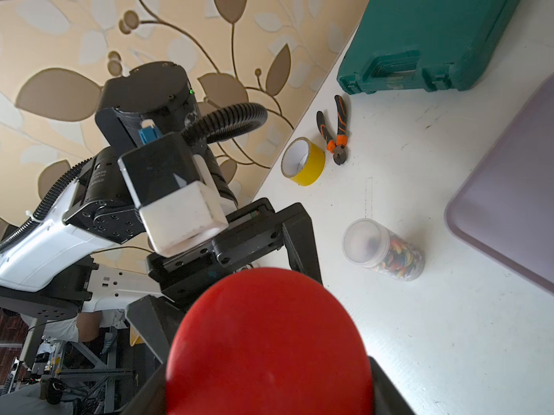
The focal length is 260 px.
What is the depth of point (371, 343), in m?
0.393
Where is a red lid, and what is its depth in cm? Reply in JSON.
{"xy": [271, 390], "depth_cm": 8.1}
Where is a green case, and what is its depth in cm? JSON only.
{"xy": [424, 44], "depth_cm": 38.9}
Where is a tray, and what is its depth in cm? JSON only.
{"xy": [543, 190], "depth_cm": 28.7}
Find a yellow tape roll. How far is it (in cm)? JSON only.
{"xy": [300, 154], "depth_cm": 60.1}
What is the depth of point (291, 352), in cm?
8.4
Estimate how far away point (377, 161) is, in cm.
46.6
